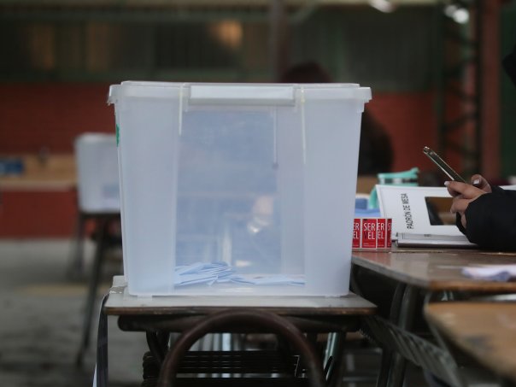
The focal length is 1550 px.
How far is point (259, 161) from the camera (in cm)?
280.9
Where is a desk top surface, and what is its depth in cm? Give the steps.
Position in the image: (230, 301)
Edge pixels: (107, 301), (373, 307)
Apparent size = sqrt((373 - 107)^2 + (307 - 301)^2) = 266 px
Real size ≈ 46.3 cm
Depth = focal length * real size / apparent size = 1550 * 46.3 / 266 = 269.8 cm
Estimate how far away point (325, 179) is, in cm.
277.5
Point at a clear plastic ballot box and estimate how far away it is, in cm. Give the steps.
Position in the image: (237, 187)
Edge pixels: (121, 187), (354, 184)
Apparent size = sqrt((354 - 121)^2 + (187 - 184)^2) = 233 px
Real size ≈ 41.7 cm
Depth = focal length * real size / apparent size = 1550 * 41.7 / 233 = 277.4 cm
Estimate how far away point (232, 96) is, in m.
2.715
